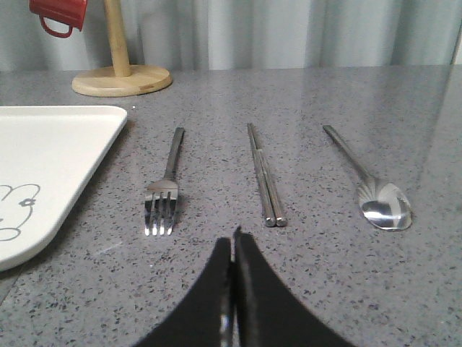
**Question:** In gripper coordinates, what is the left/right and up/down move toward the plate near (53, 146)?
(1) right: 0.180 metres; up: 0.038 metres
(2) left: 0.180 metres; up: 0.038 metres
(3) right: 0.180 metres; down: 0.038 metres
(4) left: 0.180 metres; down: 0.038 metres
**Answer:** (4) left: 0.180 metres; down: 0.038 metres

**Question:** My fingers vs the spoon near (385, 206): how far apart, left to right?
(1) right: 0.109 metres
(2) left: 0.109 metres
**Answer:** (1) right: 0.109 metres

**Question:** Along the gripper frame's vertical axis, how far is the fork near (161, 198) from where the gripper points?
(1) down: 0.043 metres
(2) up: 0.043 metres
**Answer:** (1) down: 0.043 metres

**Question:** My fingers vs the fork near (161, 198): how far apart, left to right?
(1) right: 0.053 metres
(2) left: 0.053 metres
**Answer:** (2) left: 0.053 metres

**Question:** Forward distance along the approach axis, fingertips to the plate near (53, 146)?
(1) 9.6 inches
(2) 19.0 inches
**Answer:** (1) 9.6 inches

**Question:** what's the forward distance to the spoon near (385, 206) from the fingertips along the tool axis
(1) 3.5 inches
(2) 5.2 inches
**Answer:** (2) 5.2 inches

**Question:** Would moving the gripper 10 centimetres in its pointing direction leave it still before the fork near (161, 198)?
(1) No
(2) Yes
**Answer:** (2) Yes

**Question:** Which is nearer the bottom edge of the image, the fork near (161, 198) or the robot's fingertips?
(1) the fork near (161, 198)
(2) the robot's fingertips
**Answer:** (2) the robot's fingertips

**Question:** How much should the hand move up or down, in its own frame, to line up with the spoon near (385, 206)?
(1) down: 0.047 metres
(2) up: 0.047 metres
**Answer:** (1) down: 0.047 metres

